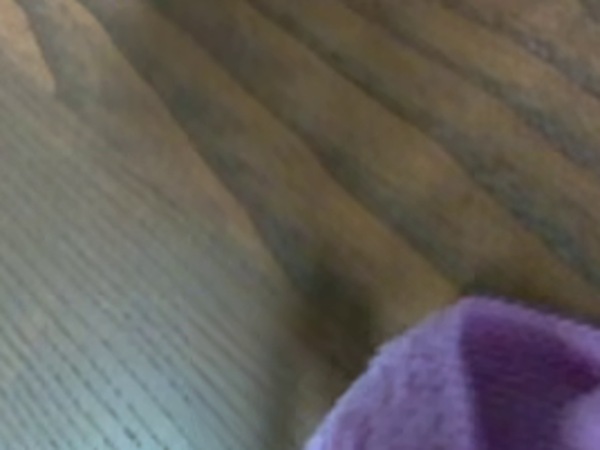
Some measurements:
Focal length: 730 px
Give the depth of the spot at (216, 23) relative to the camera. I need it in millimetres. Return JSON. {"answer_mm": 160}
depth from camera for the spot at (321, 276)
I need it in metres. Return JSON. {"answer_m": 0.139}
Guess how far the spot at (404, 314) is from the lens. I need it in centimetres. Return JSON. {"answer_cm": 13.2}
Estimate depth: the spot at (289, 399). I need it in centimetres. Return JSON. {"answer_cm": 13.5}
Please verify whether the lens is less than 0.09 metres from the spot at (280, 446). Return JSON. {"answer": false}
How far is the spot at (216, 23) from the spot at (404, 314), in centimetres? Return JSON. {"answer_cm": 7.5}
